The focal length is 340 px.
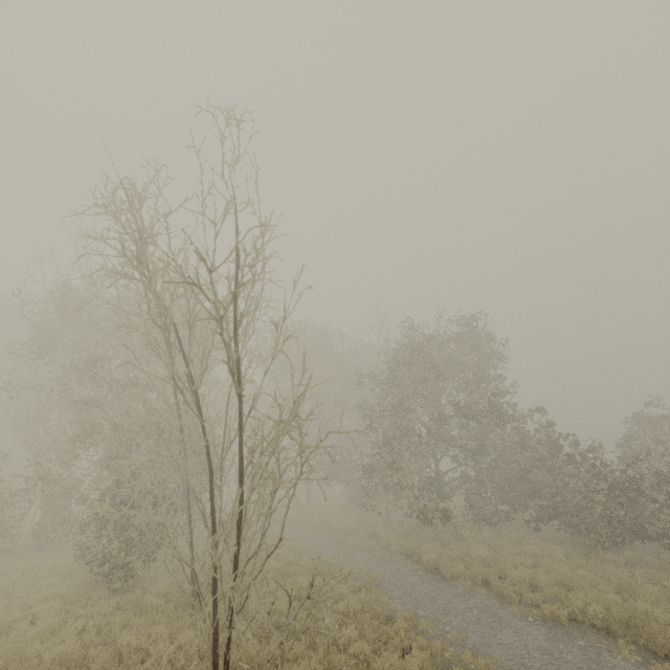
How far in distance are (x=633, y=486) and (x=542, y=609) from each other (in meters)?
7.63

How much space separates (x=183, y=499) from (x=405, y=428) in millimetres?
10973

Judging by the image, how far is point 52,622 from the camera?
8500 millimetres

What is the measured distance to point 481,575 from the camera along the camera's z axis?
40.6 feet

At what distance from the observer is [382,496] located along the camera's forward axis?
19578 mm

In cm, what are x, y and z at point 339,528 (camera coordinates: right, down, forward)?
(28, 1132, 1962)

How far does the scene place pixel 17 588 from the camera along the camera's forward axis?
10922mm

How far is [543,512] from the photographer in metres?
16.6

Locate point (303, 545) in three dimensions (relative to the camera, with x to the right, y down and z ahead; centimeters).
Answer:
(-147, 971, 1542)

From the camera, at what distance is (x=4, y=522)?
568 inches

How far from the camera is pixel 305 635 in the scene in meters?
8.02

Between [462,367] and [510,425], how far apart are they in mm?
5089

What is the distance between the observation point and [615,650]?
25.4 feet

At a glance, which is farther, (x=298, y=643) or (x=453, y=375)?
(x=453, y=375)

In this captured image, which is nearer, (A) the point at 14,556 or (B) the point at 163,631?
(B) the point at 163,631

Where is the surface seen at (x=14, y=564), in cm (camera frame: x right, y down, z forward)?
(-1334, 955, 1393)

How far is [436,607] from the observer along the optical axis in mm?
10141

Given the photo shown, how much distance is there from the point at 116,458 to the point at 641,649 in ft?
55.8

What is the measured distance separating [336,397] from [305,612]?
883 inches

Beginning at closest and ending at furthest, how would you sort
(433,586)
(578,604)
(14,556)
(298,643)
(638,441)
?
1. (298,643)
2. (578,604)
3. (433,586)
4. (14,556)
5. (638,441)

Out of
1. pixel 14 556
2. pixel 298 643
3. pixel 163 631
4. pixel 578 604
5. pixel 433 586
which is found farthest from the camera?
pixel 14 556

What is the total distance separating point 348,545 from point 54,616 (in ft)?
38.5
